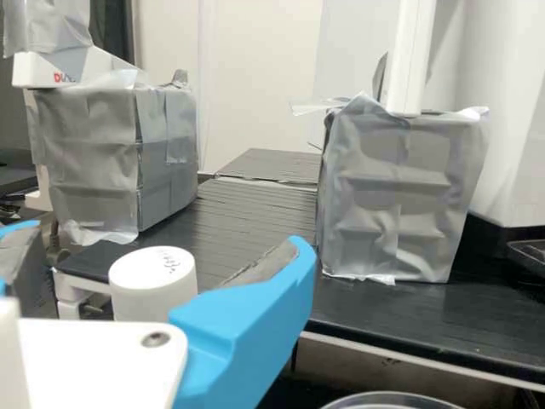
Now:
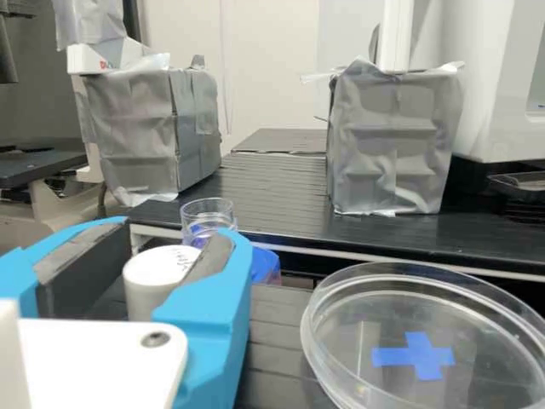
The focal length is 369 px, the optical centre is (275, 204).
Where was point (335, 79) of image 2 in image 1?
[332, 116]
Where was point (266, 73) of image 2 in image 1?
[263, 88]
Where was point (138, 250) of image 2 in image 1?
[78, 305]
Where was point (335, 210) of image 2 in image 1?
[323, 271]
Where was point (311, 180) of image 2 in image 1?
[298, 222]
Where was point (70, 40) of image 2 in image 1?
[18, 47]
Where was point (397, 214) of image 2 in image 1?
[397, 281]
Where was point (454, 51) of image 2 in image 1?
[476, 89]
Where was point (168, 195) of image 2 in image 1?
[126, 235]
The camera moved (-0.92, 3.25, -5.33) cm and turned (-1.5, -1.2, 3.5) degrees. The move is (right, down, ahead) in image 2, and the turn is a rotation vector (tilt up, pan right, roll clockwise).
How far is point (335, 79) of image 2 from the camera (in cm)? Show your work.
Same point in image 1: (332, 116)
Lens distortion: small
With the camera's turn undone = (332, 116) rotated by (1.5, 1.2, -3.5) degrees = (335, 102)
Parallax in y = 102 − 79 = 23 px
Pixels from centre = 102 − 204 = -102 px
Depth = (focal length × move down − pixels from centre × move ahead) ÷ parallax = (369 × 3.25 − (-102) × (-5.33)) ÷ 23 = (1199.25 − 543.66) ÷ 23 = 655.59 ÷ 23 = 28.5 cm
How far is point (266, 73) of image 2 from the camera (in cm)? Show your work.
Same point in image 1: (263, 88)
Lens distortion: small
With the camera's turn undone = (263, 88) rotated by (1.5, 1.2, -3.5) degrees = (263, 78)
Parallax in y = 78 − 73 = 5 px, too small to triangulate
Depth ≈ 113.2 cm
